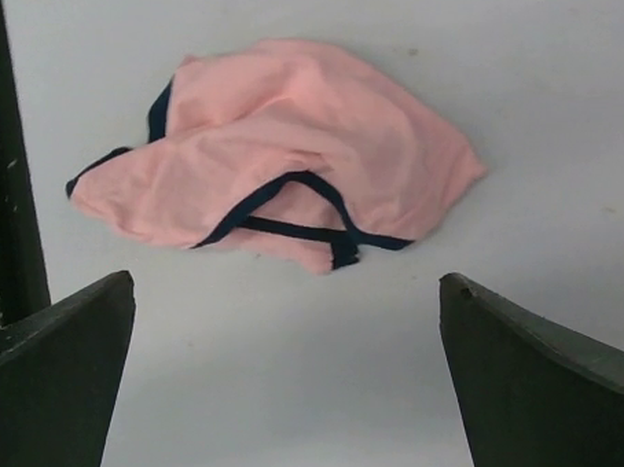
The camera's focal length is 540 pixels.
Looking at the image, how far left or right of the fingertips is the pink fabric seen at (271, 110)?
Left: 0.008 m
How far must the jaws travel forward to reach the level of the pink fabric?
(A) 0.110 m (B) 0.160 m (C) 0.076 m
(B) 0.160 m
